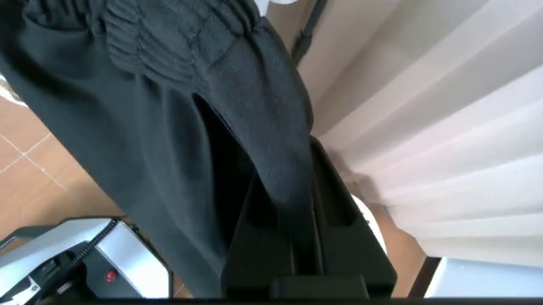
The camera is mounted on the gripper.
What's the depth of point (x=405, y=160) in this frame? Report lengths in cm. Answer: About 94.9 cm
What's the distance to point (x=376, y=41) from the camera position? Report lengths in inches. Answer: About 26.4 in
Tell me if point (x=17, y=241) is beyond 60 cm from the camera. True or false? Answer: True
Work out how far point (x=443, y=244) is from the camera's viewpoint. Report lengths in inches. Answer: About 43.6 in
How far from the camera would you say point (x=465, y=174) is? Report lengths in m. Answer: About 0.798 m
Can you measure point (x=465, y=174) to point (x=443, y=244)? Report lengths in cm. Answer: About 46.2 cm
